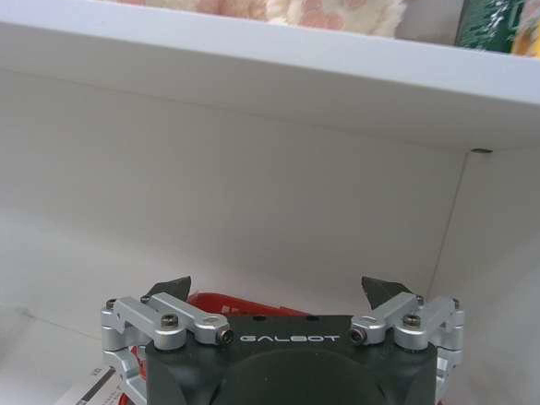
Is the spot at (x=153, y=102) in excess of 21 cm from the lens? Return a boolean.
true
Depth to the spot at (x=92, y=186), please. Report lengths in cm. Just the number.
45.0
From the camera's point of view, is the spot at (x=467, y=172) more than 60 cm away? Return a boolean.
false
